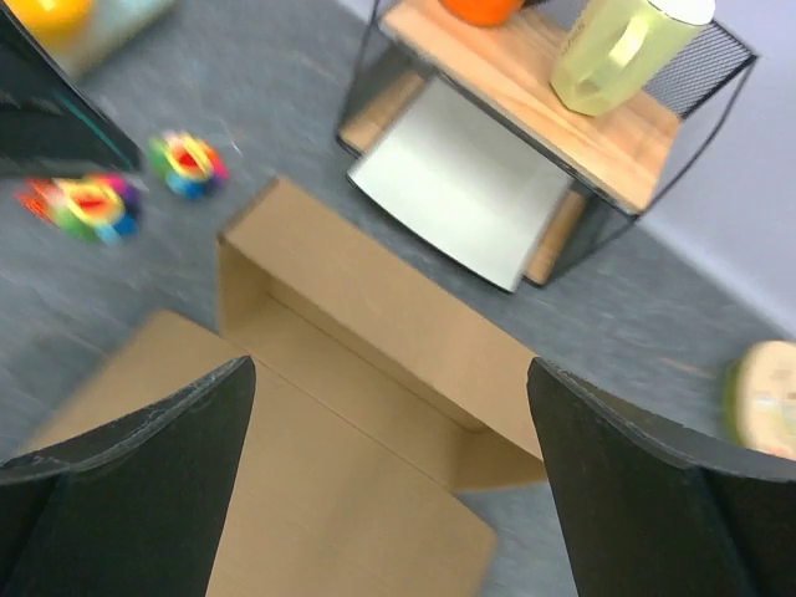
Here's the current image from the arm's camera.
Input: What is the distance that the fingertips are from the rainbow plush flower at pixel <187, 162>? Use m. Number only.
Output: 0.413
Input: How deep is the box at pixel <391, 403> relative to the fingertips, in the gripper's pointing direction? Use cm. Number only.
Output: 14.7
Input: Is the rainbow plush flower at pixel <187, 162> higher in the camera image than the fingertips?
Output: yes
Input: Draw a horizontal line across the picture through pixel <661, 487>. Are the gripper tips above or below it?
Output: above
